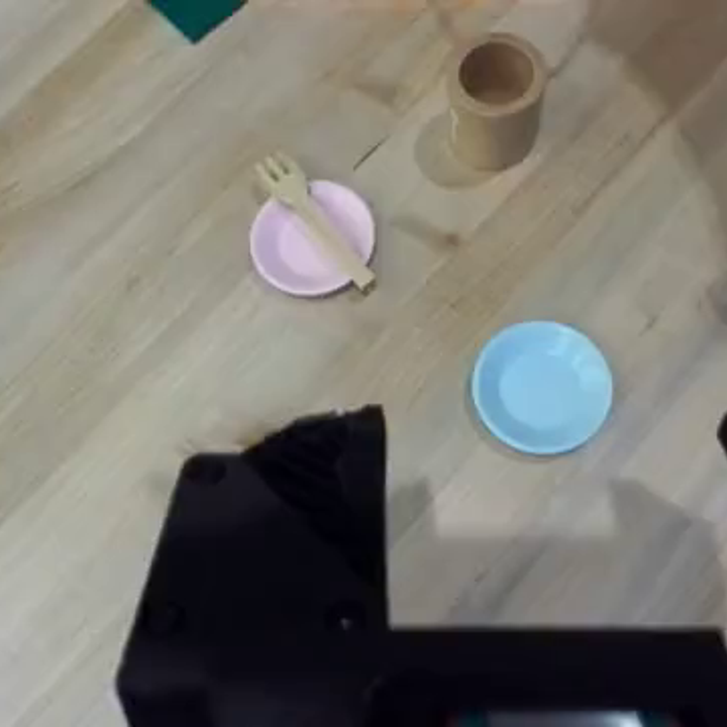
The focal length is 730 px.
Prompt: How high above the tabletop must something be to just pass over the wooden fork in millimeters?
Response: It reaches 19 millimeters.

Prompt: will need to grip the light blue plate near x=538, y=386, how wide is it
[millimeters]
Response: 80 millimeters, roughly.

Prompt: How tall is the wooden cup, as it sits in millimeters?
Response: It's 58 millimeters tall.

